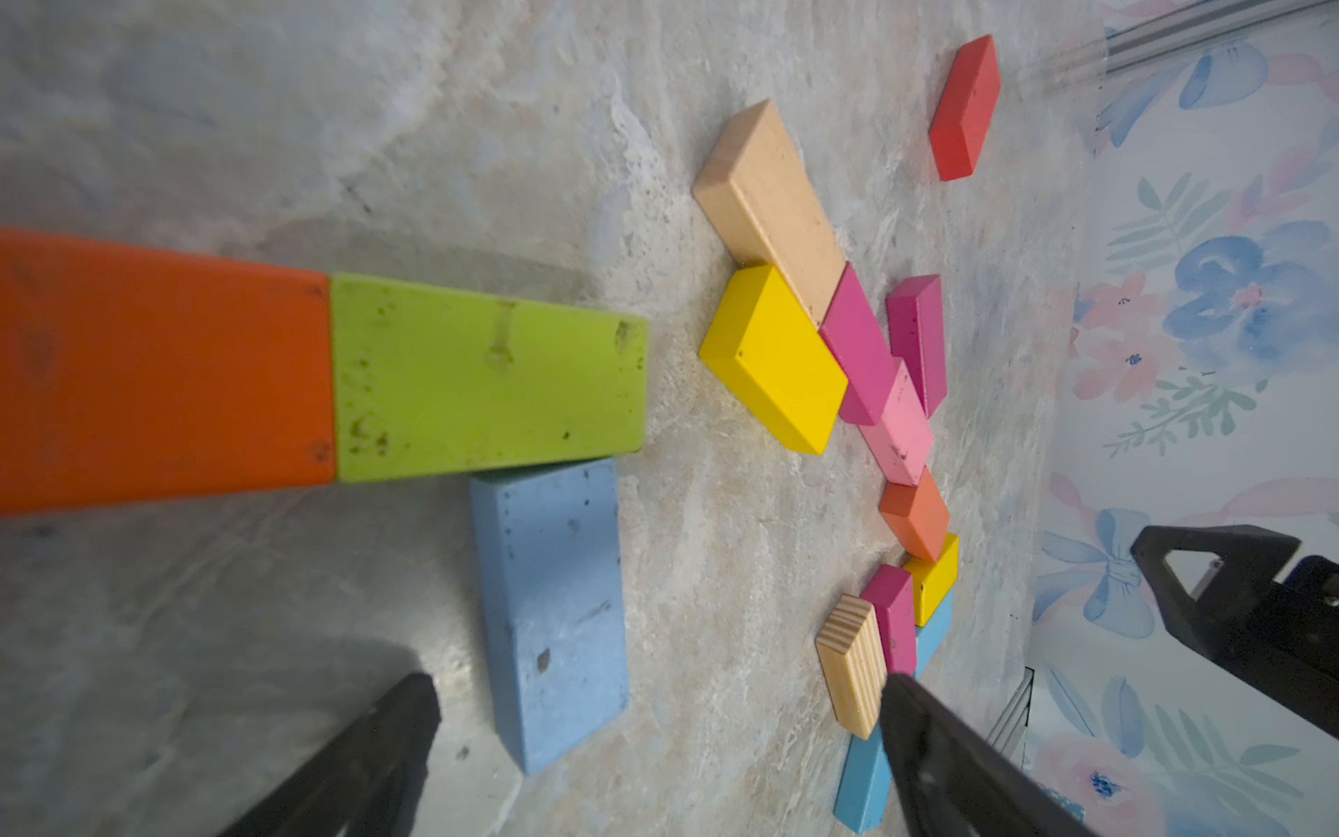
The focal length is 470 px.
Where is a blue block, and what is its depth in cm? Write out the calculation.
Pixel: (546, 513)
Edge pixels: (541, 467), (570, 748)
Size in pixels = √((570 − 541)² + (748 − 467)²) = 282 px
Real size ≈ 5.9 cm
Distance from the camera = focal length × real size ÷ size in pixels = 470 × 5.9 ÷ 282 = 9.8 cm
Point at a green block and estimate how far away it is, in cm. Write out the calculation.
Pixel: (476, 381)
Edge pixels: (335, 378), (645, 366)
Size in pixels = √((645 − 335)² + (378 − 366)²) = 310 px
Real size ≈ 5.7 cm
Distance from the camera = focal length × real size ÷ size in pixels = 470 × 5.7 ÷ 310 = 8.6 cm
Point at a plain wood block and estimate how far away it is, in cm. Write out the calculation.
Pixel: (755, 196)
Edge pixels: (724, 129), (816, 325)
Size in pixels = √((816 − 724)² + (325 − 129)²) = 217 px
Real size ≈ 6.0 cm
Distance from the camera = focal length × real size ÷ size in pixels = 470 × 6.0 ÷ 217 = 13.0 cm
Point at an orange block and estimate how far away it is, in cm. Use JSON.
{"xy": [164, 356], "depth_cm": 5.5}
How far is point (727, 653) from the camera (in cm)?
16.1
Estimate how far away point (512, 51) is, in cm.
9.2
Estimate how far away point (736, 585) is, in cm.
16.0
